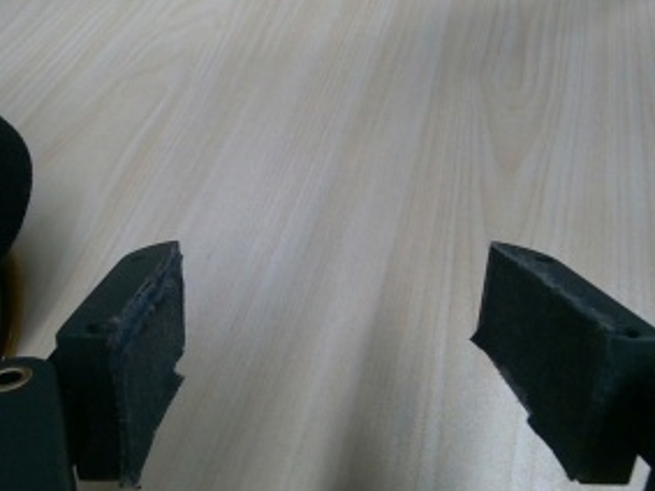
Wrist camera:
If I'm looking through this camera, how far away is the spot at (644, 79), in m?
0.24 m
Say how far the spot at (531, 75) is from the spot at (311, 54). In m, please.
0.11 m
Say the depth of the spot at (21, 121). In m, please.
0.23 m
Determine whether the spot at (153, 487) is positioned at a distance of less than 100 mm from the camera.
no
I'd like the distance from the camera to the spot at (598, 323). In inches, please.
3 in
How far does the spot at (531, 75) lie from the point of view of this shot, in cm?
24 cm
